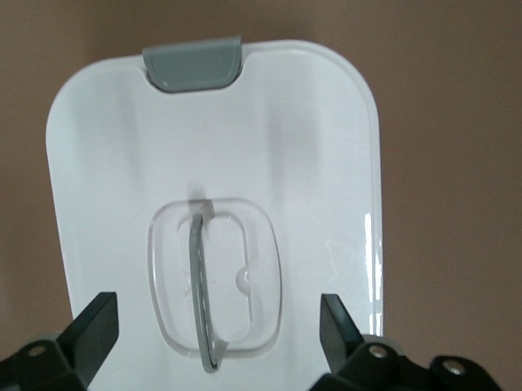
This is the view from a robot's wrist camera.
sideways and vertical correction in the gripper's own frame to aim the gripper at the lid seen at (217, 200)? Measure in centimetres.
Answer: 0.6cm left / 4.3cm up
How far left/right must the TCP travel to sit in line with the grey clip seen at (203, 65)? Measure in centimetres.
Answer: 1.3cm left
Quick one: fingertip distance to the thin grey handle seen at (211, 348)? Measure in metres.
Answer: around 0.087m
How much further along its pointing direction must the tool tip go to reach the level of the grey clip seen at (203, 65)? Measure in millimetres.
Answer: around 66mm
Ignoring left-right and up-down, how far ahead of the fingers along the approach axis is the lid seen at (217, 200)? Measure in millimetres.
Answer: around 78mm
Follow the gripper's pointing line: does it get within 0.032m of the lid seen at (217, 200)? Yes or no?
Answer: no
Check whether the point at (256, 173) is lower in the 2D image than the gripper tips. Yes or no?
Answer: no
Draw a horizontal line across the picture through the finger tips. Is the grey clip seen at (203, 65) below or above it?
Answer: above
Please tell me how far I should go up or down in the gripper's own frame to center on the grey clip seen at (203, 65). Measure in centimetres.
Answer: 13.1cm up
